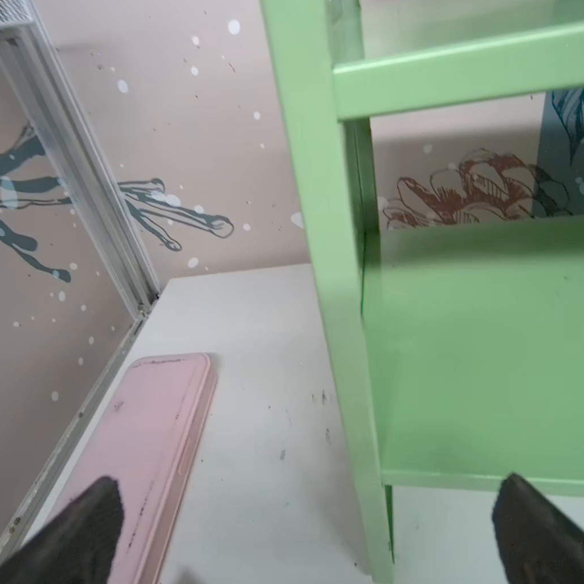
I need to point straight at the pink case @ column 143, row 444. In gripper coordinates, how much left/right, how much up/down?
Move the gripper 132 mm left and 169 mm down.
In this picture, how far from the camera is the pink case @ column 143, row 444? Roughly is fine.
Depth: 313 mm.
